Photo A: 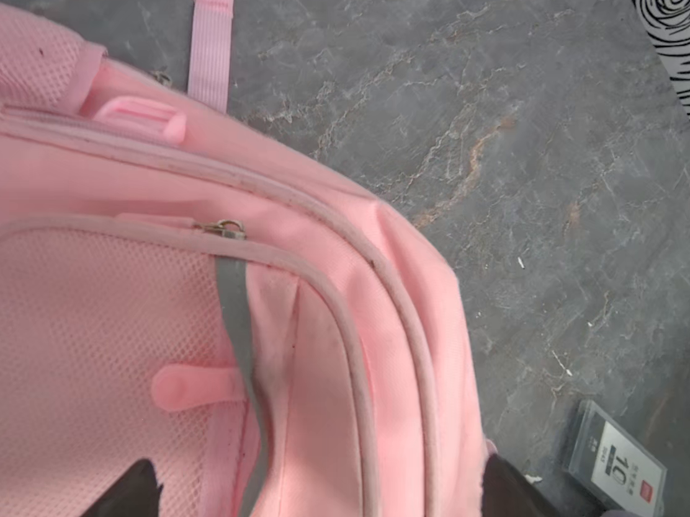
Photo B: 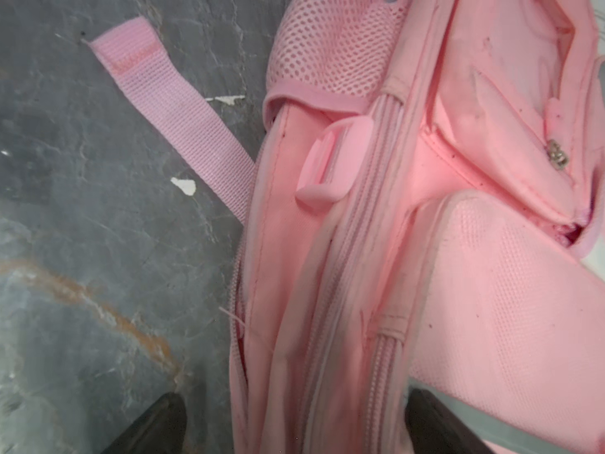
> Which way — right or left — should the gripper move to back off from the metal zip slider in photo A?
right
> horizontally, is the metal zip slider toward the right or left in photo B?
right
